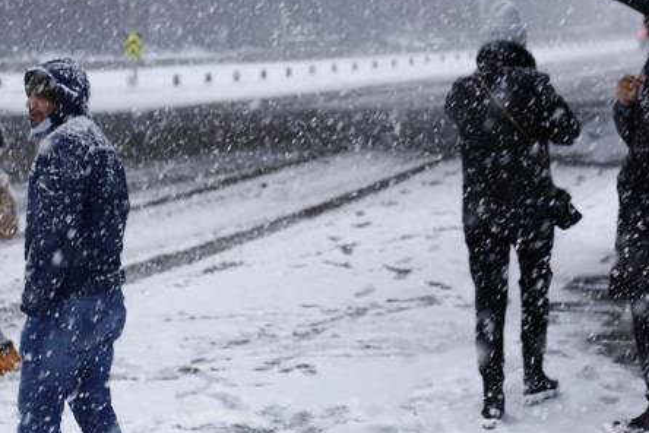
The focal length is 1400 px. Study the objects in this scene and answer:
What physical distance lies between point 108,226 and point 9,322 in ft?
14.4

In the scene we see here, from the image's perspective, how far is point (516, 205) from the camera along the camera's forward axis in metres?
6.52

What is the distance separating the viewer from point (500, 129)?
257 inches

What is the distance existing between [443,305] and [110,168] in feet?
15.2

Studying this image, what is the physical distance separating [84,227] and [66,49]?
65.2 metres

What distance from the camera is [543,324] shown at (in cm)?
693

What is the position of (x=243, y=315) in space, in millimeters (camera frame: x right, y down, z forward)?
(-537, 657, 9482)

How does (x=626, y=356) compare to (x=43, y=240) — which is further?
(x=626, y=356)

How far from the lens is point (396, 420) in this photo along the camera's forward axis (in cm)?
686

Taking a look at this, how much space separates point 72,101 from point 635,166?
7.84 feet

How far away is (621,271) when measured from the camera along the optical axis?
20.1 feet

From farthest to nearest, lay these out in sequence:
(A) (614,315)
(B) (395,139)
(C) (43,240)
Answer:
(B) (395,139)
(A) (614,315)
(C) (43,240)

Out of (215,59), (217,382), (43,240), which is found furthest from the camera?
(215,59)

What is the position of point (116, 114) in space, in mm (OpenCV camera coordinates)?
(-4401, -2164, 30075)

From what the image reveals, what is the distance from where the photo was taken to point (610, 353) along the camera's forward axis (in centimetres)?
808

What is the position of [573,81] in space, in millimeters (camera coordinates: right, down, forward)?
(8261, -4477, 45918)

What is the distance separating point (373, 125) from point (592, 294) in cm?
1694

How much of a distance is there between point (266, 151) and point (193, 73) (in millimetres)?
28148

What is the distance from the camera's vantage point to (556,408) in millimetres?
6963

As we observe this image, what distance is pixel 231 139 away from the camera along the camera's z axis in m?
23.2

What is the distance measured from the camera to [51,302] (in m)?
5.33

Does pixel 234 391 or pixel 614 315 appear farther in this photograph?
pixel 614 315

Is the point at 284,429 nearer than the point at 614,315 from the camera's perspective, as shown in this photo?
Yes
